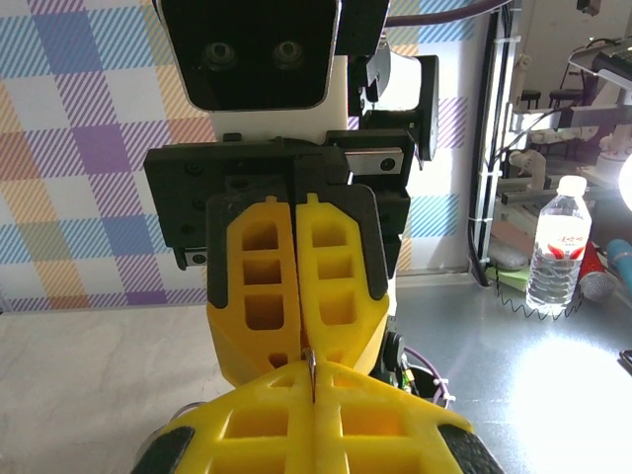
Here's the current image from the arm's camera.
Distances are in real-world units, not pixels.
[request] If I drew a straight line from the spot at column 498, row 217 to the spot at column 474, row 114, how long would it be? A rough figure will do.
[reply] 41 cm
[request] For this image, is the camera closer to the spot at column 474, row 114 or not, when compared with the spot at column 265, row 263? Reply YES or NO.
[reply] NO
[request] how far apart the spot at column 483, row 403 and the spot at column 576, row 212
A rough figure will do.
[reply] 31 cm
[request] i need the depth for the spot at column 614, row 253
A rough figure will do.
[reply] 76 cm
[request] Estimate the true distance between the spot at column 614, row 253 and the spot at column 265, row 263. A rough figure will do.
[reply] 89 cm
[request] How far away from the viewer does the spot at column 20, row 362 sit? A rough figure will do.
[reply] 64 cm
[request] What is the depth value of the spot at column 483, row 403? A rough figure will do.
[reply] 50 cm
